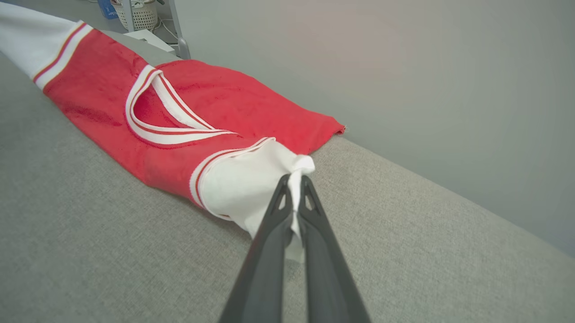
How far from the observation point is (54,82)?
0.763 feet

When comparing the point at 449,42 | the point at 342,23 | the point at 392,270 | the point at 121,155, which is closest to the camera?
the point at 392,270

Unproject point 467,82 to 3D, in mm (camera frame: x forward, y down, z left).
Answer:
(340, -123, -287)

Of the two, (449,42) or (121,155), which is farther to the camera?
(449,42)

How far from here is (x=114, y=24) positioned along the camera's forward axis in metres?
1.270

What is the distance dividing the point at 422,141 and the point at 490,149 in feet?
0.353

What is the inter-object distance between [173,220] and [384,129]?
43.1 centimetres

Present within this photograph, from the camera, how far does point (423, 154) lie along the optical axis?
0.451m

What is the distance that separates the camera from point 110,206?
0.672 feet

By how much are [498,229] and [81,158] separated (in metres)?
0.495

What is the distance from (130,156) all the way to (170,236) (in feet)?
0.340

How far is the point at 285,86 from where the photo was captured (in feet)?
1.859

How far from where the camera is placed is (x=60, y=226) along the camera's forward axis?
188 millimetres

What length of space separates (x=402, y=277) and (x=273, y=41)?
512 millimetres

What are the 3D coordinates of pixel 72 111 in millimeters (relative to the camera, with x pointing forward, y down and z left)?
(254, -58, 255)

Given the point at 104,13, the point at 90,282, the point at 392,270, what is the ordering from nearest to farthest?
the point at 90,282 < the point at 392,270 < the point at 104,13

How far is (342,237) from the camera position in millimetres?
216

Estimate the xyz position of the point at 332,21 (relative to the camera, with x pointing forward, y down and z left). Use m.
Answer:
(0.406, -0.259, -0.086)

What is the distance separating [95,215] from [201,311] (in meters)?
0.133

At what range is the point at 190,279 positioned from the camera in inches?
6.91

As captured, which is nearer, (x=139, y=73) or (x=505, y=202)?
(x=139, y=73)

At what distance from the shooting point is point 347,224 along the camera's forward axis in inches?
8.95
